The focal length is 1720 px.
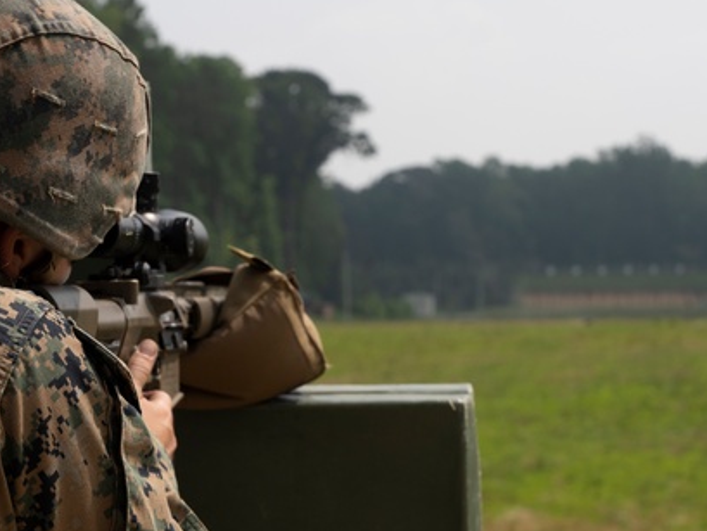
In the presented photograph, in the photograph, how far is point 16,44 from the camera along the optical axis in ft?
7.63

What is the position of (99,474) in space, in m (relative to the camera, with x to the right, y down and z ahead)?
(-0.32, 0.26, 2.14)

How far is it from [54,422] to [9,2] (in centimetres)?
62

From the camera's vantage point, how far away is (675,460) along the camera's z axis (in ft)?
101

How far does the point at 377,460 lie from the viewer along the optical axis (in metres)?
3.73

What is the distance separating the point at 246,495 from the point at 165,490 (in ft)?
5.02

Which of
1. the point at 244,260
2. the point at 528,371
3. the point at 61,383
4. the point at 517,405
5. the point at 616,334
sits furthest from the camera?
the point at 616,334

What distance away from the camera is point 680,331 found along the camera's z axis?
74056 mm

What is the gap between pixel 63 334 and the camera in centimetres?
215

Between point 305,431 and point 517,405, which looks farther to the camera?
point 517,405

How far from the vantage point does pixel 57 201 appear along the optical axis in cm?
237

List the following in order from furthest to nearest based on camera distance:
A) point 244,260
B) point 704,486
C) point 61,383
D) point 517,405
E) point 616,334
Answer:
point 616,334
point 517,405
point 704,486
point 244,260
point 61,383

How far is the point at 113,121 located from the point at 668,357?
184 feet

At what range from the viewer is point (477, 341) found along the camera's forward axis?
7092 cm

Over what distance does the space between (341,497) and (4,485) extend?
1748 millimetres

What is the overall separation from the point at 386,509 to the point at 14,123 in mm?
1676

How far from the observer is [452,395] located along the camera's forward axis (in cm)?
377

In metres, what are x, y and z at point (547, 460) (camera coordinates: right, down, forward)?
(3.52, 3.55, 31.18)

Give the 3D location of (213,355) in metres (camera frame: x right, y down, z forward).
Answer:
(-0.29, 0.19, 3.59)

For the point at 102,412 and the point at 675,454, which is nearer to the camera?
the point at 102,412

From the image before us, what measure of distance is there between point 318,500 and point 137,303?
81cm

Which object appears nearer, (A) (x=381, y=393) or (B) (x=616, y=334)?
(A) (x=381, y=393)

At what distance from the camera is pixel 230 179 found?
7460 cm
